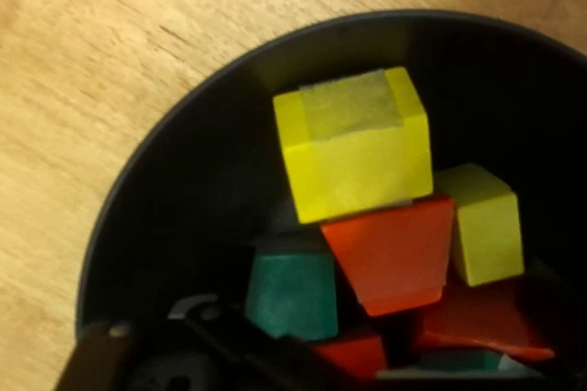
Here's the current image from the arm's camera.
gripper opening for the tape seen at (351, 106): 2.4 centimeters
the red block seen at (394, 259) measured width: 3.4 centimeters
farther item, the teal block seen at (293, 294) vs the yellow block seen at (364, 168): The teal block
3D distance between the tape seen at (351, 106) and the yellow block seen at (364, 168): 1.7 centimeters
